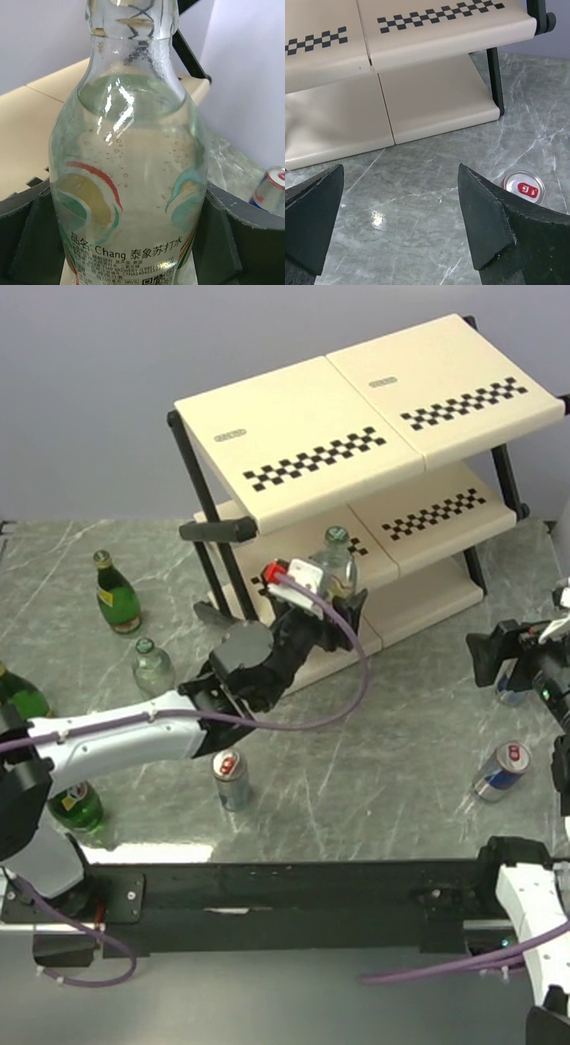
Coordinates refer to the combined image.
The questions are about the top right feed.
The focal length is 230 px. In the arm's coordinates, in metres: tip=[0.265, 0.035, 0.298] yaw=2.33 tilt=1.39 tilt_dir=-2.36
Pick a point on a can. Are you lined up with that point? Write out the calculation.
Can: pixel (522, 187)
Where the gripper would land if lowered straight down: (421, 235)
Error right in the picture ~ 0.190 m
Error up in the picture ~ 0.083 m
Picture right, in the arm's axes = (cos(yaw), sin(yaw)) = (cos(2.33), sin(2.33)) = (-0.688, 0.725)
Picture up, in the arm's axes = (-sin(yaw), cos(yaw)) = (-0.725, -0.688)
Move = error right * picture right + error up * picture up = 0.190 * (-0.688, 0.725) + 0.083 * (-0.725, -0.688) = (-0.191, 0.081) m
Goal = tip + move = (0.265, 0.035) + (-0.191, 0.081) = (0.074, 0.116) m
Distance to move = sqrt((-0.191)**2 + 0.081**2) = 0.207 m
Lined up (within 0.02 m)? 0.207 >= 0.02, so no
